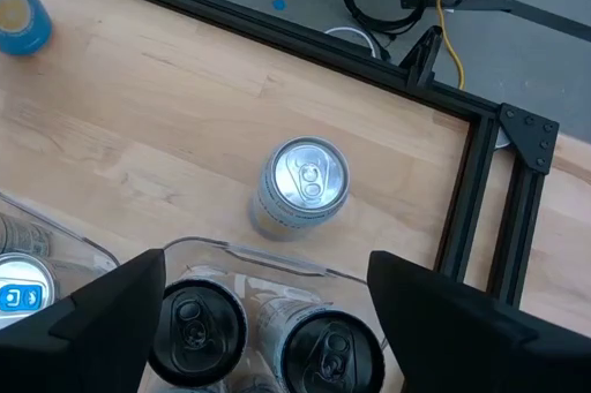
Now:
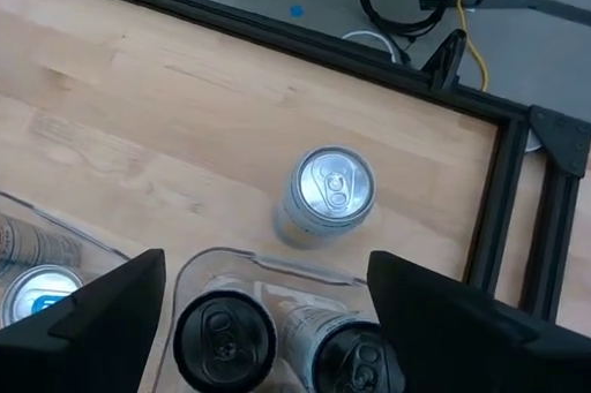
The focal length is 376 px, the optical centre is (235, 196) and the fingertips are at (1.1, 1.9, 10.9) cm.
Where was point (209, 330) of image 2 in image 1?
[179, 319]
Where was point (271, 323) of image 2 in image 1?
[242, 312]
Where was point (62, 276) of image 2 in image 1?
[29, 264]
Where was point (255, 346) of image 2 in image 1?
[226, 335]
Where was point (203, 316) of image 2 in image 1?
[173, 305]
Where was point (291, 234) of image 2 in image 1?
[265, 225]
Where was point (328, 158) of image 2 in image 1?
[303, 149]
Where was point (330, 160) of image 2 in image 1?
[305, 151]
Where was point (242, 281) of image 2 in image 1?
[218, 273]
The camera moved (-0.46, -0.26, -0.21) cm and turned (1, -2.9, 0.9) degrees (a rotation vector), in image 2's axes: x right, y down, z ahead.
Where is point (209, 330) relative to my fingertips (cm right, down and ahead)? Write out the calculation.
Same point in image 1: (179, 319)
Lens distortion: small
Corrected for the turn = (179, 319) rotated by (-1, 2.9, -0.9) degrees = (200, 326)
Parallax in x = 200 - 209 = -9 px, too small to triangulate
Depth ≈ 19.7 cm
Right of the camera = (x - centre x) * depth / focal length = (209 - 235) * 19.7 / 376 = -1.4 cm
Down from the camera = (y - centre y) * depth / focal length = (330 - 196) * 19.7 / 376 = 7.0 cm
From the fingertips = (right, down, depth) - fingertips = (-1.4, 7.0, 19.7) - (1.1, 1.9, 10.9) = (-2.5, 5.1, 8.8) cm
If I closed now, would that point be between the fingertips? no
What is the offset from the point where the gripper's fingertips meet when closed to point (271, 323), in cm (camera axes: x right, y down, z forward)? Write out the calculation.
Same point in image 1: (242, 312)
Lens distortion: small
Corrected for the turn = (242, 312) rotated by (-1, 2.9, -0.9) degrees = (263, 319)
Parallax in x = 263 - 271 = -8 px, too small to triangulate
Depth ≈ 19.9 cm
Right of the camera = (x - centre x) * depth / focal length = (271 - 235) * 19.9 / 376 = 1.9 cm
Down from the camera = (y - centre y) * depth / focal length = (323 - 196) * 19.9 / 376 = 6.7 cm
From the fingertips = (right, down, depth) - fingertips = (1.9, 6.7, 19.9) - (1.1, 1.9, 10.9) = (0.8, 4.8, 9.0) cm
If I closed now, would that point be between the fingertips? no
